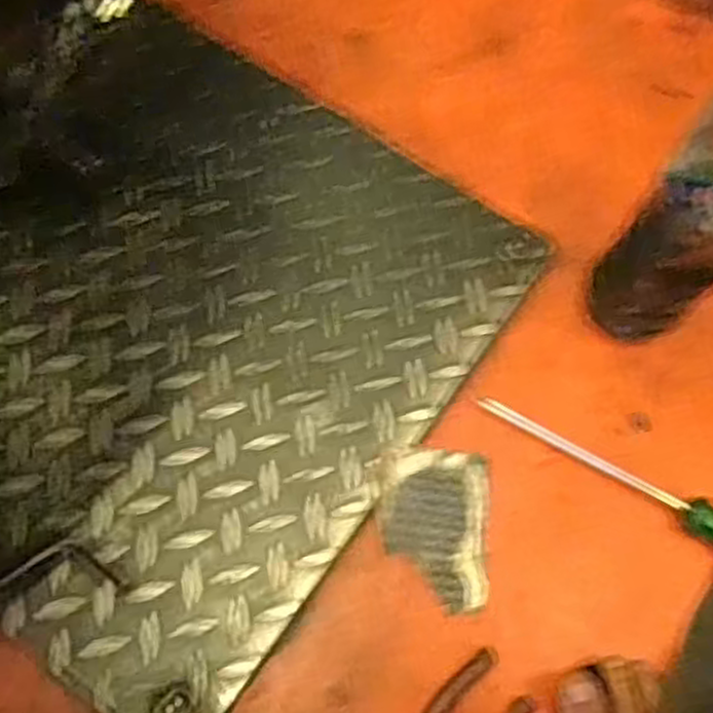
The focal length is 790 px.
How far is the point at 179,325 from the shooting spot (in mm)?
638

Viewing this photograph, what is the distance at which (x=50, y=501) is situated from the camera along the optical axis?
1.887 ft

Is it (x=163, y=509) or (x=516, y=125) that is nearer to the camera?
(x=163, y=509)

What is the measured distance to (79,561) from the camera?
1.833 feet

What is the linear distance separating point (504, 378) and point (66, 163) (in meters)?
0.42

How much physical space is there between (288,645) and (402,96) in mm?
501

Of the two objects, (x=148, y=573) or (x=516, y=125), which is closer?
(x=148, y=573)

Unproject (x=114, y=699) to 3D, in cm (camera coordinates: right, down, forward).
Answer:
(-16.3, 23.1, 52.8)

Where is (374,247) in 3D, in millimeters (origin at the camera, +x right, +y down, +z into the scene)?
(15, -94, 678)

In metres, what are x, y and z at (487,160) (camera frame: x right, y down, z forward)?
(0.119, -0.179, 0.728)

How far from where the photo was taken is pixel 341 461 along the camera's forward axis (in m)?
0.61

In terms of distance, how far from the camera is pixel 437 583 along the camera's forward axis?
57.9cm

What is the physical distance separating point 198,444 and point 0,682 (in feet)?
0.68

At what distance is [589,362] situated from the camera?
25.58 inches

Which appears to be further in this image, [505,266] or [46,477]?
[505,266]

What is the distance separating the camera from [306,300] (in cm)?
65.6

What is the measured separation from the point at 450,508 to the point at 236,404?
0.18 meters

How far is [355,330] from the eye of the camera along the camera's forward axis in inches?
25.56

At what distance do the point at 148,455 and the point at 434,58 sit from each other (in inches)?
18.45

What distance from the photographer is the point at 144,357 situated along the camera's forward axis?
62.6 cm

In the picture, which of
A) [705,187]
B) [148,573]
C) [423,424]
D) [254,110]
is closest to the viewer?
[705,187]

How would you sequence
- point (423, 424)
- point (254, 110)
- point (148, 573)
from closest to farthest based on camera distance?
1. point (148, 573)
2. point (423, 424)
3. point (254, 110)

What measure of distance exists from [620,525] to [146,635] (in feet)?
1.15
